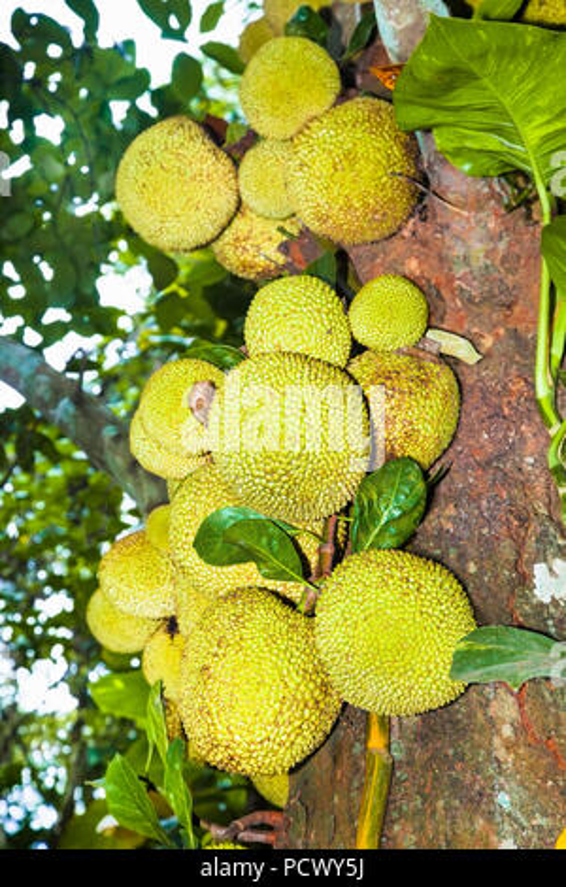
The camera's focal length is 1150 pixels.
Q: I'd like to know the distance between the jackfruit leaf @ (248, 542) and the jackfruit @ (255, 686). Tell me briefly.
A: The direct distance between the jackfruit leaf @ (248, 542) and the jackfruit @ (255, 686) works out to 0.6ft.
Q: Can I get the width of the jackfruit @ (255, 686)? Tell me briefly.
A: The physical width of the jackfruit @ (255, 686) comes out to 0.6ft.
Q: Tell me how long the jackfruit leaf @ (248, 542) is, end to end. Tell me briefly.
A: Measured along its longest side, the jackfruit leaf @ (248, 542) is about 0.5ft.
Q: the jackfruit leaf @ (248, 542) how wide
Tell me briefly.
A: In reality, the jackfruit leaf @ (248, 542) is 0.2ft wide.
